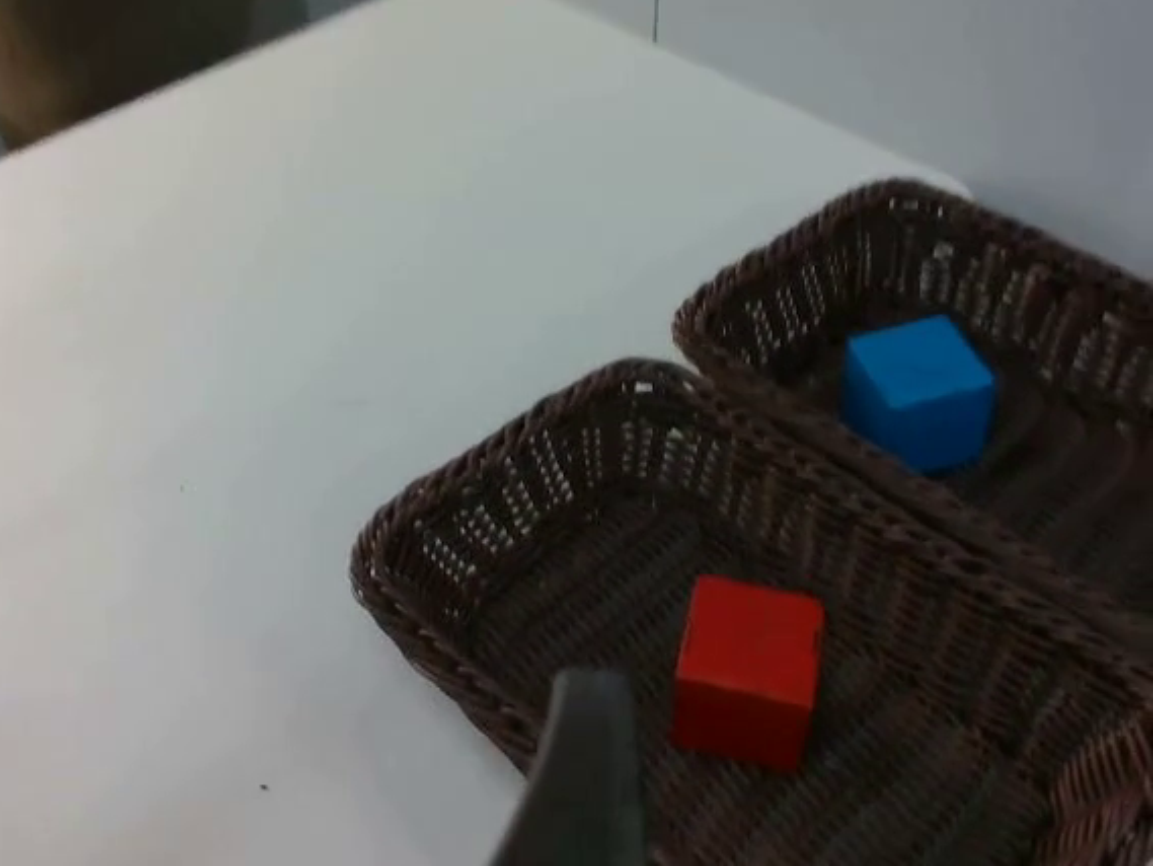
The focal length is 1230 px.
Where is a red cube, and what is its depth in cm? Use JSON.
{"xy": [750, 652], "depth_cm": 46.6}
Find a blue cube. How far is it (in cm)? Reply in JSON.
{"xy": [916, 388], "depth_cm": 55.5}
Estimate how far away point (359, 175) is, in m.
0.830
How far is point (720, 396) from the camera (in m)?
0.565
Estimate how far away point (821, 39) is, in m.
0.814
